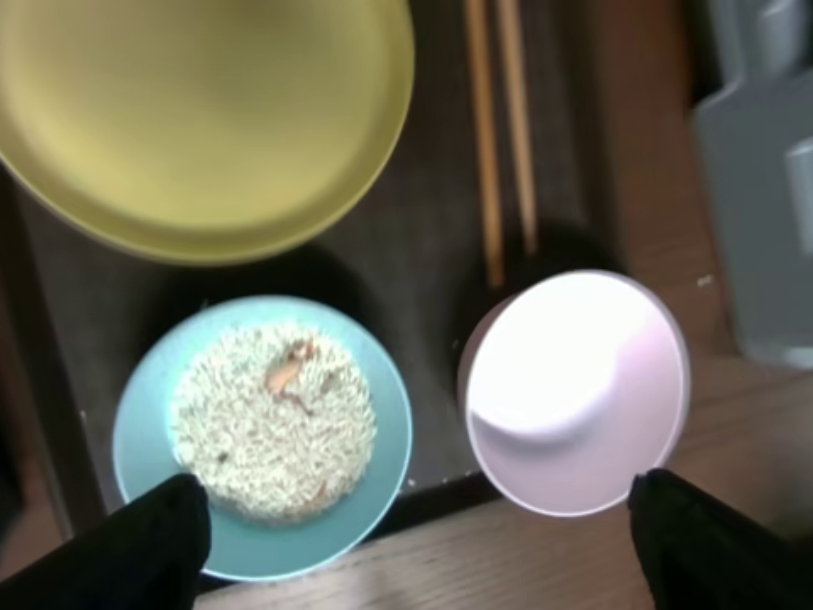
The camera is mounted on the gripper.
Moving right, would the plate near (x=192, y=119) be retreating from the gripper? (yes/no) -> no
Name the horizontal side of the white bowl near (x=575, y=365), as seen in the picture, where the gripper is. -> left
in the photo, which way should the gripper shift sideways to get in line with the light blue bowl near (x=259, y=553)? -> left
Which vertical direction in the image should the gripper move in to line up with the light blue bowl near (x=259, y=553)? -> down
